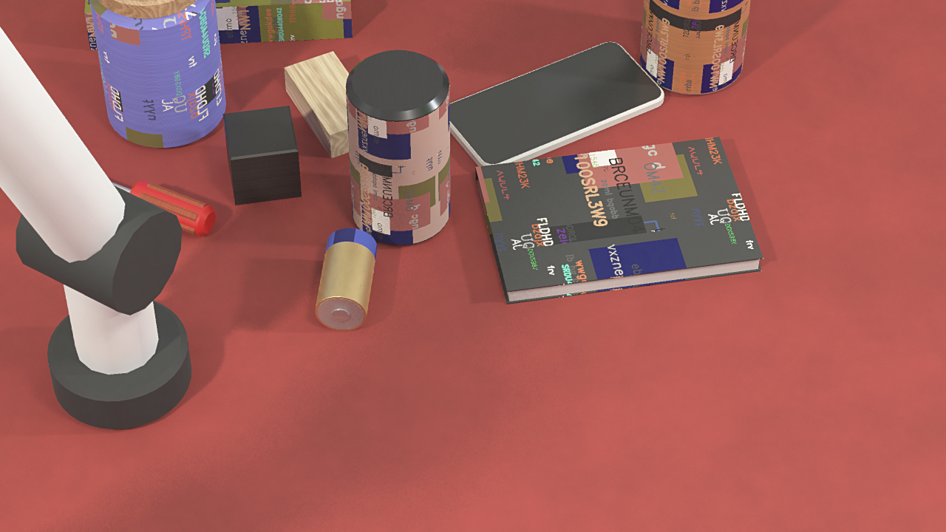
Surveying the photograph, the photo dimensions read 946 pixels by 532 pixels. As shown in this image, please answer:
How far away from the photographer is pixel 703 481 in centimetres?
138.7

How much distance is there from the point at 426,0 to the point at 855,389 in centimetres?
46.4

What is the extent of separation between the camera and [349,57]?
164.7cm

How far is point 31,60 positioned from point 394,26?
0.863ft

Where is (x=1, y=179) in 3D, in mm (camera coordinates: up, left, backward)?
(47, 254, -1227)

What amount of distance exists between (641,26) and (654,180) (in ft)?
0.566

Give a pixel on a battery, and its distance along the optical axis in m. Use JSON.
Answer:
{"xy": [346, 279], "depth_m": 1.455}

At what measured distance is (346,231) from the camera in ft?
4.867

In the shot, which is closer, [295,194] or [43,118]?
[43,118]

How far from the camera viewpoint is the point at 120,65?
152.7cm

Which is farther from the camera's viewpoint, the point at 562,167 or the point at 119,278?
the point at 562,167

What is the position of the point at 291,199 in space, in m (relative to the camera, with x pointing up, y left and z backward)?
(0.045, 0.123, -1.550)

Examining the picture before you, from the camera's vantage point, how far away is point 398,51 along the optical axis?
1469 mm

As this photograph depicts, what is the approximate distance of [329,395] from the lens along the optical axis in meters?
1.432

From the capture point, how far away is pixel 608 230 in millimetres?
1512

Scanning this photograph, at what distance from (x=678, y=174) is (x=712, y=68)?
9.6 cm

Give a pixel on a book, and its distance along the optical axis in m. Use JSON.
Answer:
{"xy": [616, 220], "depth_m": 1.519}

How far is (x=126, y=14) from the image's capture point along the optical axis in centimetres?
149.3
